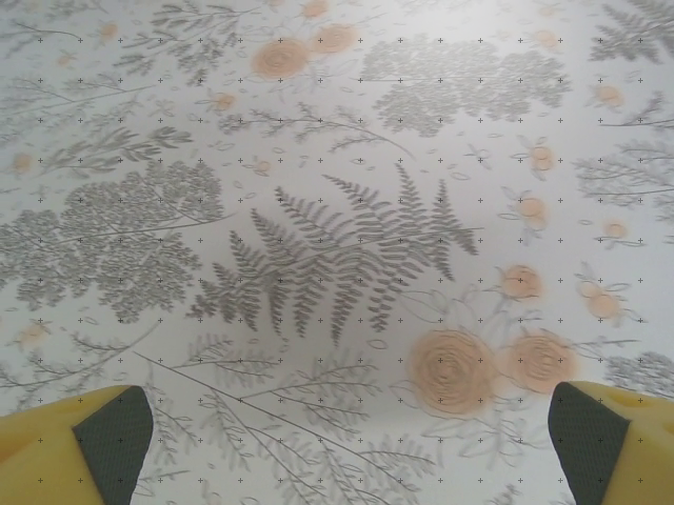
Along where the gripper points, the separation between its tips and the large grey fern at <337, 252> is 13.4 cm.
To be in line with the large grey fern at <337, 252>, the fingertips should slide 0.4 cm to the left.
